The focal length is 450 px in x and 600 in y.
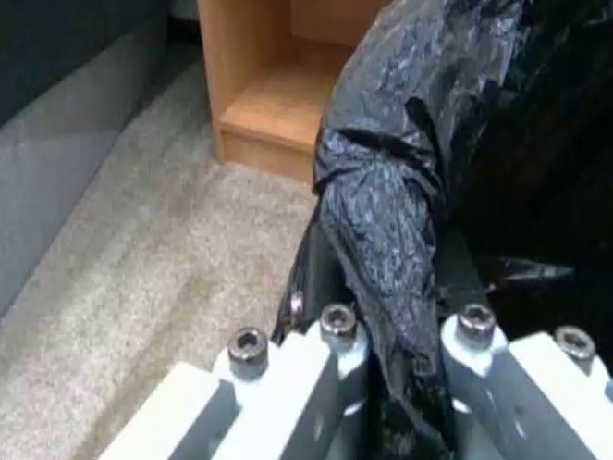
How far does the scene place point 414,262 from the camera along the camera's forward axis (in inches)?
4.01

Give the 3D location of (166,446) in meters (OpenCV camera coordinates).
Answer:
(-0.022, 0.026, 0.074)

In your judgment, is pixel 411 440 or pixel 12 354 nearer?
pixel 411 440

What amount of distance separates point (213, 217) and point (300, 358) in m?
0.65

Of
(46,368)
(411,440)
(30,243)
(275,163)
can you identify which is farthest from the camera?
(275,163)

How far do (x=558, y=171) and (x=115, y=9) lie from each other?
0.64 m

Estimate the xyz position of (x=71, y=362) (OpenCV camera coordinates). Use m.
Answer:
(-0.281, 0.119, 0.565)

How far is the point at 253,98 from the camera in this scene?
31.98 inches

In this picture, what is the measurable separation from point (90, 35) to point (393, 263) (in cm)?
64.7

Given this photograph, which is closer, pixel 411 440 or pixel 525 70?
pixel 411 440

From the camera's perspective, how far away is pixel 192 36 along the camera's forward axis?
110.0 cm

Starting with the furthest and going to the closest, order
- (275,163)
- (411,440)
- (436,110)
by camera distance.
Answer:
(275,163), (436,110), (411,440)

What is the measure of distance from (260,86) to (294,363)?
30.86 inches

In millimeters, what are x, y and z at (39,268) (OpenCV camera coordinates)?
(-373, 40, 659)

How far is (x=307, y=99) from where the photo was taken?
80.7 cm

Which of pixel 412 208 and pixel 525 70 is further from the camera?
pixel 525 70

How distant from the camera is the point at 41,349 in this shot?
577 mm

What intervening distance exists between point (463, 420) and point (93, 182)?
79.0 centimetres

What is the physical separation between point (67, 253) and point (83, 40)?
0.23 metres

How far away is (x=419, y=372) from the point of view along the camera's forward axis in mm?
92

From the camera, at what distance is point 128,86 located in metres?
0.87

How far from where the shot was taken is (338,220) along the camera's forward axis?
0.360ft

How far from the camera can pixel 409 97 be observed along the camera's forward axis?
4.72 inches
